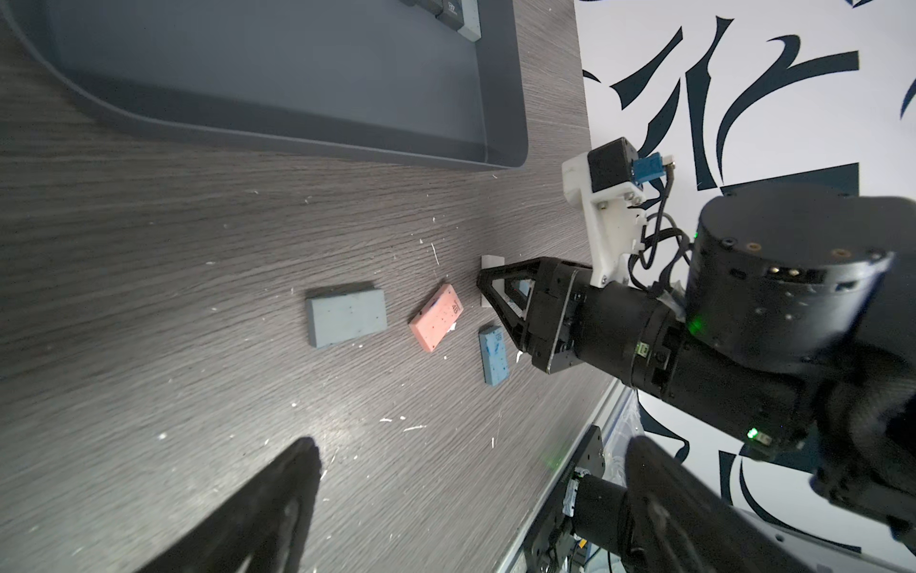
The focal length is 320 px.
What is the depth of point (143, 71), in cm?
12.9
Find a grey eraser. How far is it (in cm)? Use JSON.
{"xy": [345, 317], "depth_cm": 18.3}
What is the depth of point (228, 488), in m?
0.15
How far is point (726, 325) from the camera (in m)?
0.14
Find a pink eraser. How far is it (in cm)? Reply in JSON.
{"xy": [437, 317], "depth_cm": 23.8}
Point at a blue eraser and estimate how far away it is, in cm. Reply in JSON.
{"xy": [491, 337], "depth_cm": 28.7}
